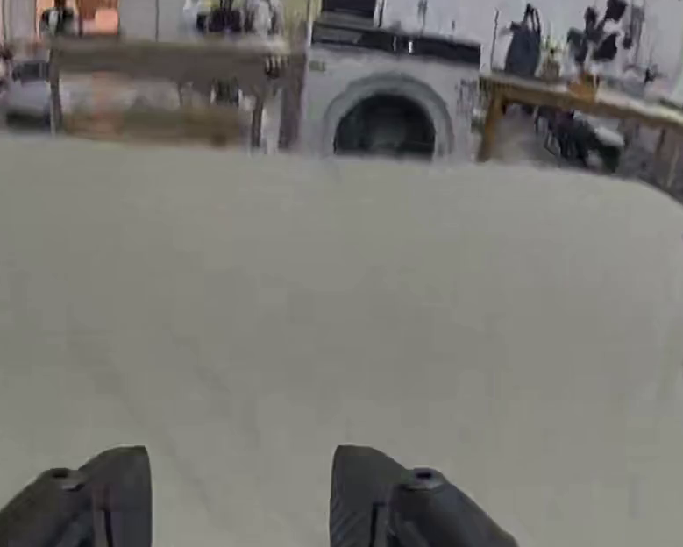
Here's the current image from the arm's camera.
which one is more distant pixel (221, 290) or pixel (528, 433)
pixel (221, 290)

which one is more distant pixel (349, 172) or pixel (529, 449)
pixel (349, 172)

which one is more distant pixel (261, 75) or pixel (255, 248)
pixel (261, 75)

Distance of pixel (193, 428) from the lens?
337 millimetres

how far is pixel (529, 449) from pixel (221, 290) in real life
327 millimetres

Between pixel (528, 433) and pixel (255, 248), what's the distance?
370 millimetres

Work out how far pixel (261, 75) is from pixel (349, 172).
857 millimetres

